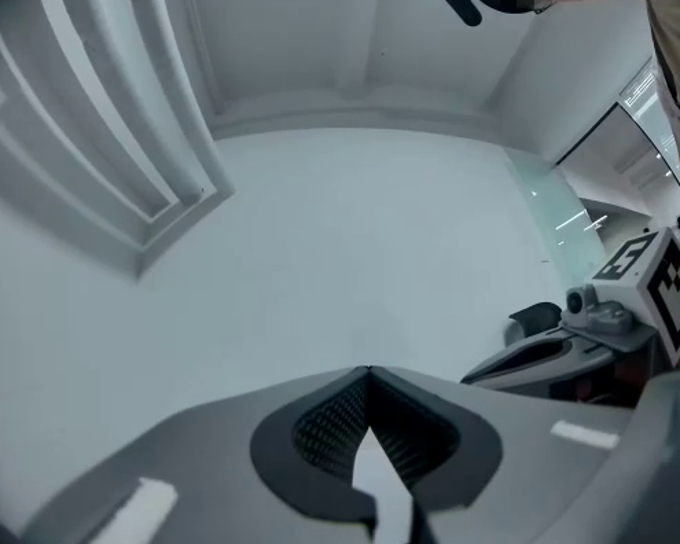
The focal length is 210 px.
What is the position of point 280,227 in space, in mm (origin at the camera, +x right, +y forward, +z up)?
(-282, 972, 210)

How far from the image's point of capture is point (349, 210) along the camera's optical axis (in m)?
1.013

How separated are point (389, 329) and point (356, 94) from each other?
6.806 ft

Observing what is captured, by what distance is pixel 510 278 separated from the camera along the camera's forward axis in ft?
3.002

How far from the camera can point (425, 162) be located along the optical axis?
116.7 cm

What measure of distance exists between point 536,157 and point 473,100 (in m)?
1.015

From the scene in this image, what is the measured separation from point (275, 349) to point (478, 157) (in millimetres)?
1824

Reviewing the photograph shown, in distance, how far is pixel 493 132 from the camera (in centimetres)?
174.6

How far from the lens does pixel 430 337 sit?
0.814 meters

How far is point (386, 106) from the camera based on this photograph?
159.3 centimetres

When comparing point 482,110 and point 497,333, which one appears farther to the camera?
point 482,110

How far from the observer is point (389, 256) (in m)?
0.936

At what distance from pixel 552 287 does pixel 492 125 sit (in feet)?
6.873

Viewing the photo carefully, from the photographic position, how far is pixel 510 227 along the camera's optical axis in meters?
1.033

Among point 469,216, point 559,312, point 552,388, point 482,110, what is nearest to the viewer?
point 552,388

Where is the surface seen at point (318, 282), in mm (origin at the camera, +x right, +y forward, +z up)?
(-94, 887, -44)

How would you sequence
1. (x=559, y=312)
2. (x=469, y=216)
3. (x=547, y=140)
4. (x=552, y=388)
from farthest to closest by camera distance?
1. (x=547, y=140)
2. (x=469, y=216)
3. (x=559, y=312)
4. (x=552, y=388)

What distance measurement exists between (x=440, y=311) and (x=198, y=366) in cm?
106.5

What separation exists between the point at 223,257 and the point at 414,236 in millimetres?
913

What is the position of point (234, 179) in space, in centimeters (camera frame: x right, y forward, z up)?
(-60.3, 106.9, 51.1)

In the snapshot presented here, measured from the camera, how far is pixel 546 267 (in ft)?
3.109

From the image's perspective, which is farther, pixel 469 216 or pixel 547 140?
pixel 547 140
